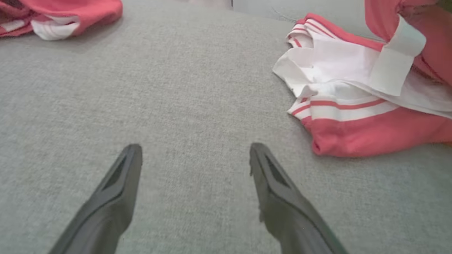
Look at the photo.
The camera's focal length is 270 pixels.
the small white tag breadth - 23 mm.
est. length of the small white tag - 48 mm.
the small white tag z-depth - 195 mm.
